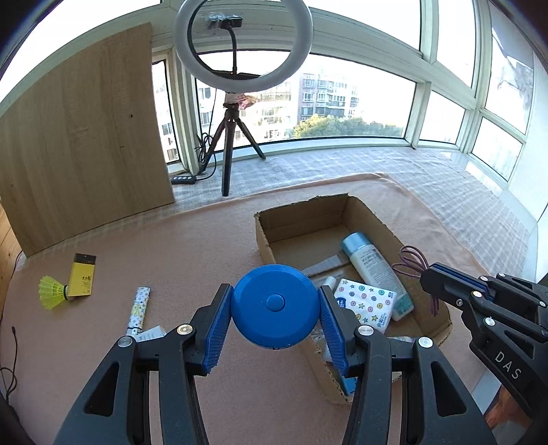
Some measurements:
depth at the tripod located at (236,102) (inches) = 14.1
distance from camera to the white charger located at (150,334) (inches) = 7.8
camera-nearest of the patterned stick located at (138,308) and the round blue case located at (274,307) = round blue case
the tripod located at (236,102) distance from the round blue case located at (274,307) (inches) = 15.7
farther object (the point at (125,240) | the point at (306,154)) = point at (306,154)
estimated depth of the point at (243,223) (inches) = 14.3
depth reading for the point at (452,264) (inches) = 11.6
3D distance between the patterned stick located at (138,308) and the white charger located at (150,334) (inches) = 2.1
